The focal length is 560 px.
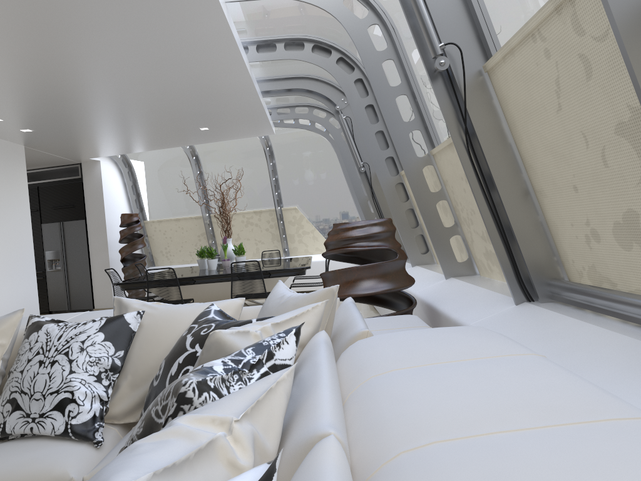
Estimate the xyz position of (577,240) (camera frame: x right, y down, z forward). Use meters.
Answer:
(1.14, 0.00, 2.47)

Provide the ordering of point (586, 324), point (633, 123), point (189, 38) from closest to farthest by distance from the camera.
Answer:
point (633, 123), point (586, 324), point (189, 38)

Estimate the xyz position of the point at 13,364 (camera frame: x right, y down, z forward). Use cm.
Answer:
(-126, 51, 228)

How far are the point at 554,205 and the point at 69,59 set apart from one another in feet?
14.2

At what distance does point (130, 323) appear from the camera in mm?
2329

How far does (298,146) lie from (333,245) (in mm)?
7308

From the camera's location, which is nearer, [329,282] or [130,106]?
[329,282]

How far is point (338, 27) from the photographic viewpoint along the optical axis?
532cm

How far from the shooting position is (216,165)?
11152mm

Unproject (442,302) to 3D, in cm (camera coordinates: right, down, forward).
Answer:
(80, 41, 363)

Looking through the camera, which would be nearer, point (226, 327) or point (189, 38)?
point (226, 327)

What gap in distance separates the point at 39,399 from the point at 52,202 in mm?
9909

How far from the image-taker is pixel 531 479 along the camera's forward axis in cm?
69

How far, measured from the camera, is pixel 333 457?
0.80 meters

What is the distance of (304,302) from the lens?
212cm

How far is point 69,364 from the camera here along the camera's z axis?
85.0 inches

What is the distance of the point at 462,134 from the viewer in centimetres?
283

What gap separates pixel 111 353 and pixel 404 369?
140 centimetres

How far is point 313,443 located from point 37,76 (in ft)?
18.3

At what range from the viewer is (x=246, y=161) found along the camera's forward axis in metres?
11.0

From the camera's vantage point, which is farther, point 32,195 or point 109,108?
point 32,195

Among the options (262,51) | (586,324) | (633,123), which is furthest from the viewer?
(262,51)

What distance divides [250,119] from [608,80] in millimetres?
6753
